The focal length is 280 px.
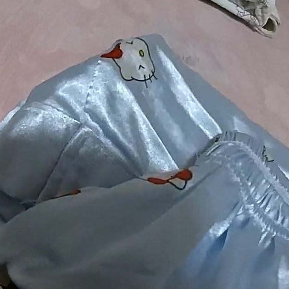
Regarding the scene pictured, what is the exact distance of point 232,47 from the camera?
271 mm

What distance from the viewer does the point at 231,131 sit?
13.6cm

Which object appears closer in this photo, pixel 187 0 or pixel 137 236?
pixel 137 236

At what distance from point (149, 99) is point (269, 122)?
13.5 cm

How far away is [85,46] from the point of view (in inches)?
6.63

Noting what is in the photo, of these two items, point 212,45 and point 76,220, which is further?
point 212,45

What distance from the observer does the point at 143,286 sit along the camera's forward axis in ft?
0.263

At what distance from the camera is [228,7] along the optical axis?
0.313 metres

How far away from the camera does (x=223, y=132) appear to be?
0.443 feet

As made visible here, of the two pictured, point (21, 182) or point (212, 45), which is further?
point (212, 45)

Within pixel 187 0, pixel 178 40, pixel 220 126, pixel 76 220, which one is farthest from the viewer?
pixel 187 0

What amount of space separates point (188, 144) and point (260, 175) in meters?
0.036

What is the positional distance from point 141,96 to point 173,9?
0.581 ft

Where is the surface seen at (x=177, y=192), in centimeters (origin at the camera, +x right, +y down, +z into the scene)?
(1.2, 1.8, 10.2)

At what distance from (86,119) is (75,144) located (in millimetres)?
13

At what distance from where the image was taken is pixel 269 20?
1.135ft

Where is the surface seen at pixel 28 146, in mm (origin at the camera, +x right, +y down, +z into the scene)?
(-45, 0, 101)

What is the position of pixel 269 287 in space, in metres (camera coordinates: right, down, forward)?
(0.046, 0.056, 0.091)

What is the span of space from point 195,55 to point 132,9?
0.068 m

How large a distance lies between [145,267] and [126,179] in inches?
1.57

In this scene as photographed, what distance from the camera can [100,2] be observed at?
0.207 meters

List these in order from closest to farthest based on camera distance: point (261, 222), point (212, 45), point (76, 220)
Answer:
1. point (76, 220)
2. point (261, 222)
3. point (212, 45)

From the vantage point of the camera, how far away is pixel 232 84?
224 millimetres
